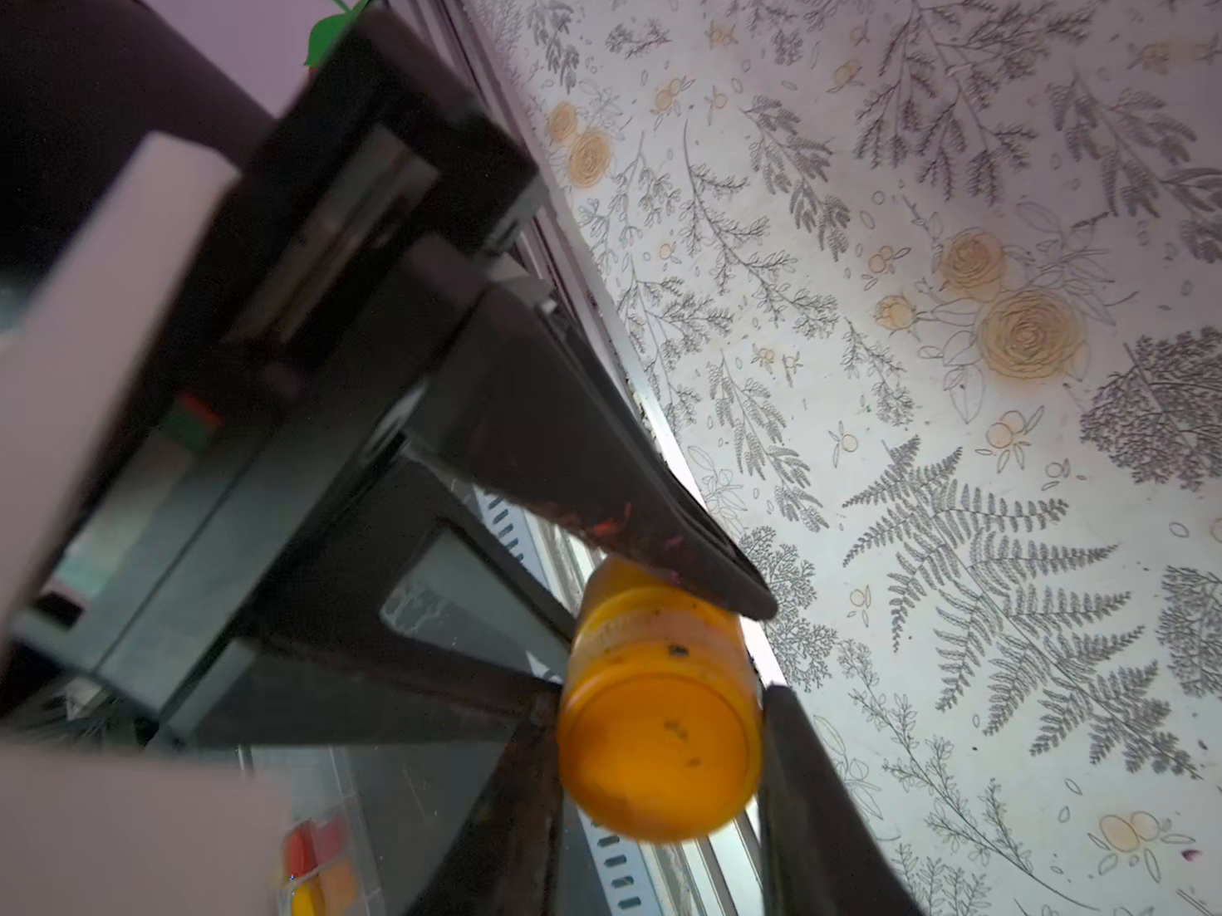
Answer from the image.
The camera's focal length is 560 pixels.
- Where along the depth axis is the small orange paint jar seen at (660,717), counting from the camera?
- I'd estimate 3.1 in.
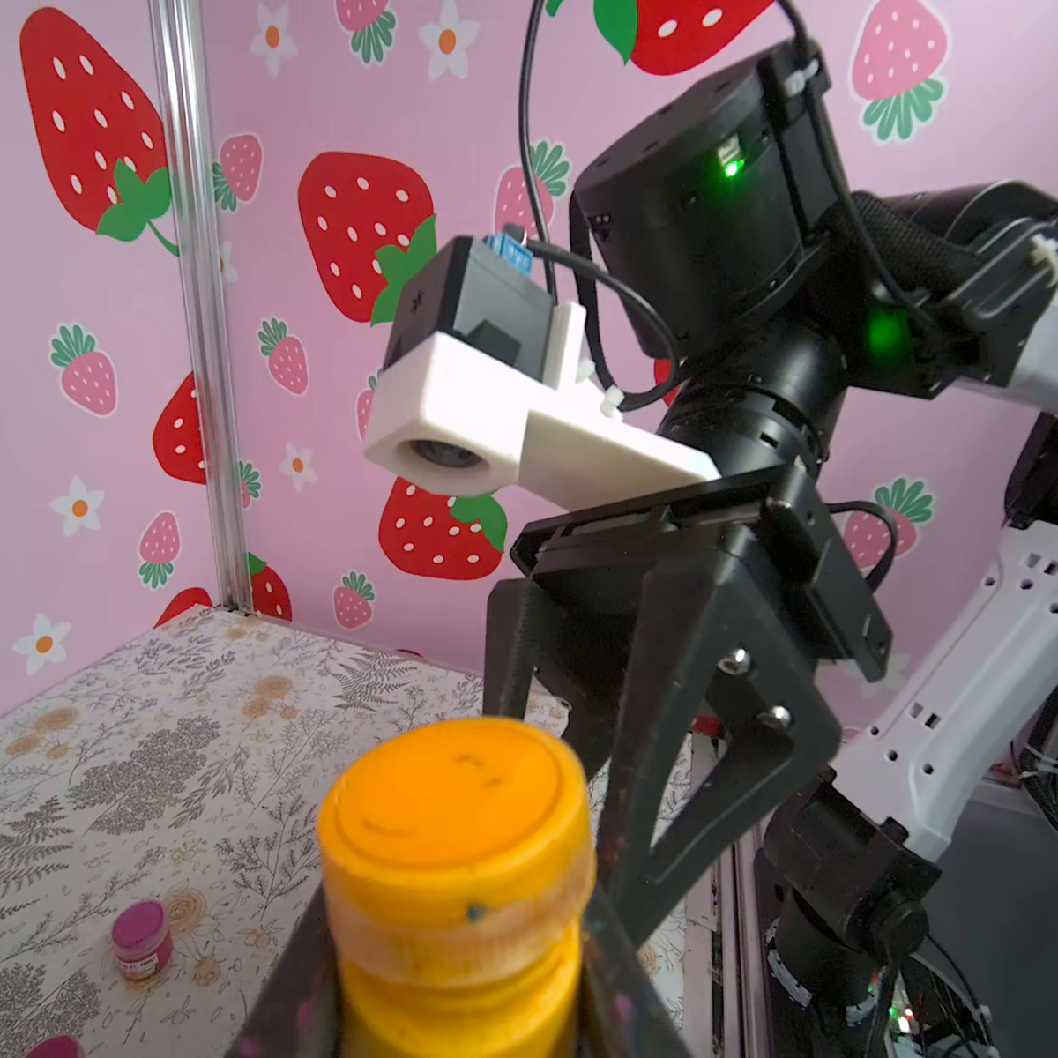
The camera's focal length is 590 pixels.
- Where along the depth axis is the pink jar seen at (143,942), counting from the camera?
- I'd estimate 15.3 in.
